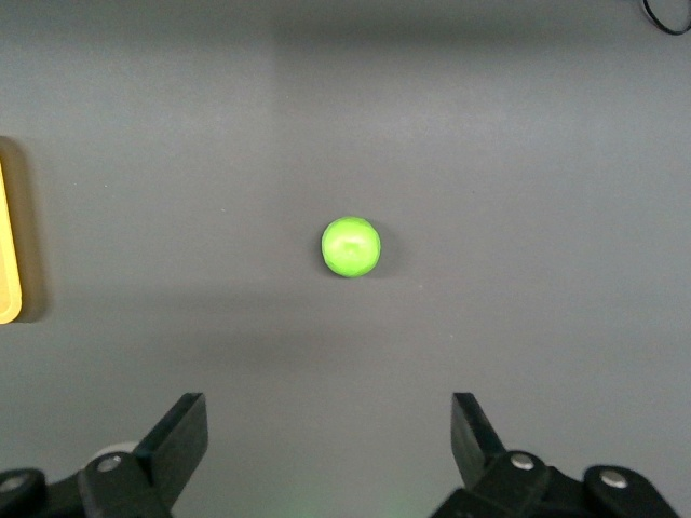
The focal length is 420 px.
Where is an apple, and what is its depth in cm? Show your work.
Pixel: (352, 247)
Opposite edges: (351, 216), (351, 277)
Size in the image = 277 − 216 = 61 px
True size ≈ 7.8 cm
Distance from the camera = focal length × true size / size in the image = 420 × 7.8 / 61 = 53.7 cm
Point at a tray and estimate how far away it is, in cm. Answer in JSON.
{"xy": [10, 270], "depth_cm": 57.5}
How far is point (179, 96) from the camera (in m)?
0.55
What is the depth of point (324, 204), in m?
0.57
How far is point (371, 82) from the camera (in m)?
0.54
